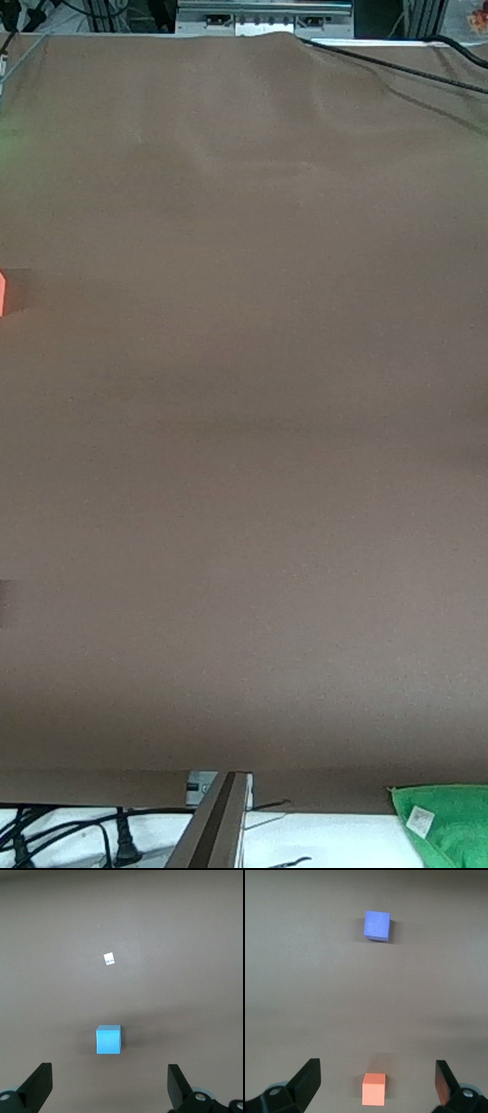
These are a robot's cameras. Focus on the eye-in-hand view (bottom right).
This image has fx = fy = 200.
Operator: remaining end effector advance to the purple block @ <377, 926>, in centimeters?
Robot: About 34.2 centimeters
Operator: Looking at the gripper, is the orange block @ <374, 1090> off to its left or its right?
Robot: Left
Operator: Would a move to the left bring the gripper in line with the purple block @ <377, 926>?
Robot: Yes
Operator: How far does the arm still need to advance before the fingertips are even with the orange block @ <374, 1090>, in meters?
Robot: About 0.342 meters
